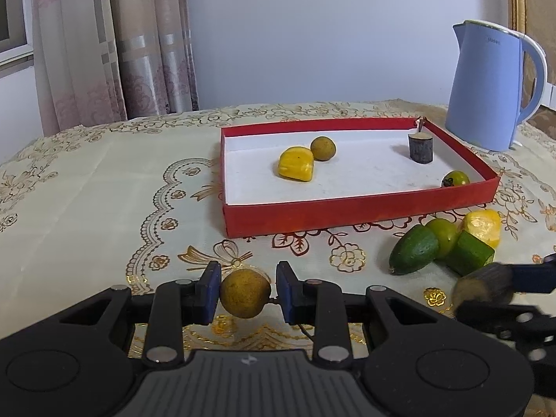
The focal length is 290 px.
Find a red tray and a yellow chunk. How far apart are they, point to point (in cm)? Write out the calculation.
Red tray: pixel (371, 182), depth ~ 31.2 cm
Yellow chunk: pixel (297, 159), depth ~ 31.4 cm
Difference across the image ~ 9.0 cm
Depth difference = 31.4 - 31.2 = 0.2 cm
Distance = sqrt(difference across the image**2 + depth difference**2) = sqrt(9.0**2 + 0.2**2) = 9.0 cm
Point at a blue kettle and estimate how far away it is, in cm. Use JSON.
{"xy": [484, 115], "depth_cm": 37.6}
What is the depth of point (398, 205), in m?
0.245
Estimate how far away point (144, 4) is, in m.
0.704
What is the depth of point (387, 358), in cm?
5.3
